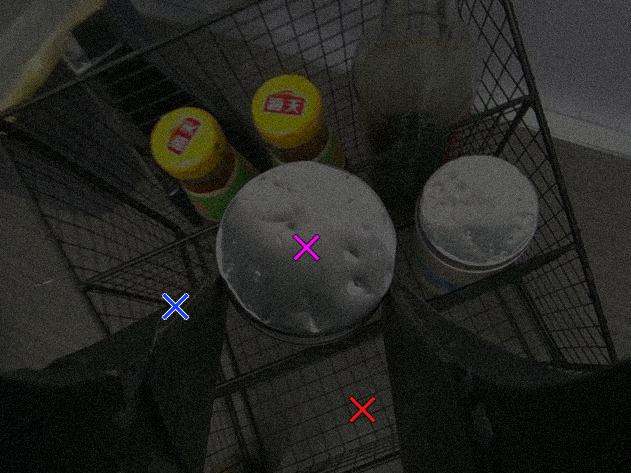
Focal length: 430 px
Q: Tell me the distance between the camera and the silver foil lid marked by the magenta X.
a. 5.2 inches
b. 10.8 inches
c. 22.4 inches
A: a
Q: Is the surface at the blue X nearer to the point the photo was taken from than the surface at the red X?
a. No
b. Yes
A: b
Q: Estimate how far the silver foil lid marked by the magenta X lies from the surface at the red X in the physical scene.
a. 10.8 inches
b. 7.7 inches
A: a
